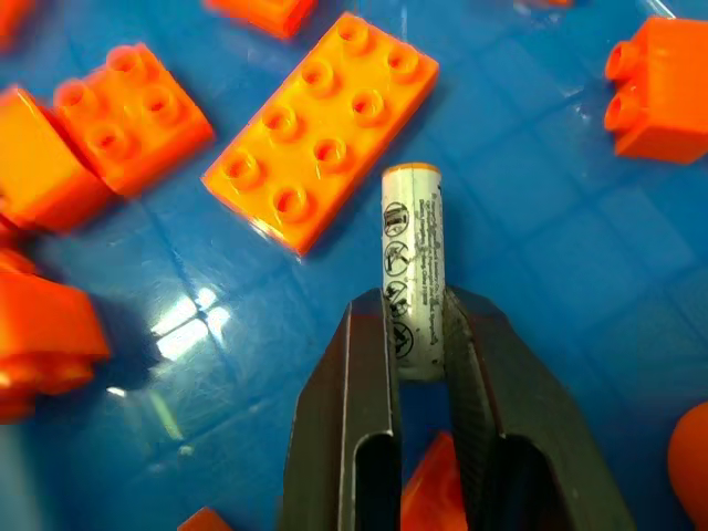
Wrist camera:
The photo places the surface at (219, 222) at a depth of 0.116 m.
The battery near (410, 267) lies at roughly 0.095 m from the camera.
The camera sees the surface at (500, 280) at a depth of 0.114 m.
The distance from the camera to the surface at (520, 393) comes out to 0.064 m.
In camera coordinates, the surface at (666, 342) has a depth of 0.111 m.
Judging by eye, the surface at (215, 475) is 0.102 m from the camera.
